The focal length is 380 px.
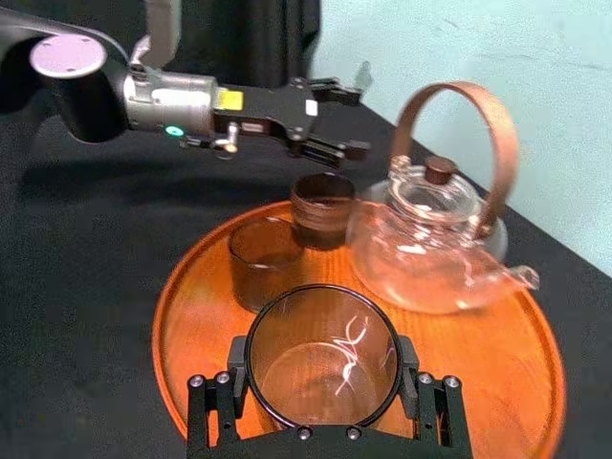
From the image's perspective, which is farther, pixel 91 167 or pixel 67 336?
pixel 91 167

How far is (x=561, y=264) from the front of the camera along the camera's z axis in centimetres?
40.8

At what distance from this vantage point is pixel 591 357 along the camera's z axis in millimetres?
313

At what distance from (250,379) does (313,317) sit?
0.051m

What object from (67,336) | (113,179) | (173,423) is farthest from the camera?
(113,179)

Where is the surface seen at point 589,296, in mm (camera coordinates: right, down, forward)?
(279, 61, 370)

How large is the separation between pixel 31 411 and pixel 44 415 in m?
0.011

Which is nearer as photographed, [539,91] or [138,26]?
[539,91]

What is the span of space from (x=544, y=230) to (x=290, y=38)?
741 millimetres

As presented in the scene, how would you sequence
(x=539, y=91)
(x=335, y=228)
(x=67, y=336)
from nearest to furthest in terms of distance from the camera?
(x=67, y=336) → (x=335, y=228) → (x=539, y=91)

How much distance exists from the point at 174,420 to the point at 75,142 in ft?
1.716

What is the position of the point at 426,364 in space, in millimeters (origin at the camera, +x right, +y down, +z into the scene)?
(93, 103, 297)

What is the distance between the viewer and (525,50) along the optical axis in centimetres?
45.0

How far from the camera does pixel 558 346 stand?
321 millimetres

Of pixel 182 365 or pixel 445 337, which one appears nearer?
pixel 182 365

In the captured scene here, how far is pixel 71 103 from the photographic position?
322mm

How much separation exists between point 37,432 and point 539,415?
344 mm

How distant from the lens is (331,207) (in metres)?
0.366

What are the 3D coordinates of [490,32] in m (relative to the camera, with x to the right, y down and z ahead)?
(0.239, -0.267, 0.491)

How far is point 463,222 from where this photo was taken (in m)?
0.300

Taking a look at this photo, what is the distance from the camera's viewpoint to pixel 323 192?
422mm

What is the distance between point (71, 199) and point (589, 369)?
1.872ft

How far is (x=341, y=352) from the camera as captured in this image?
0.670 feet
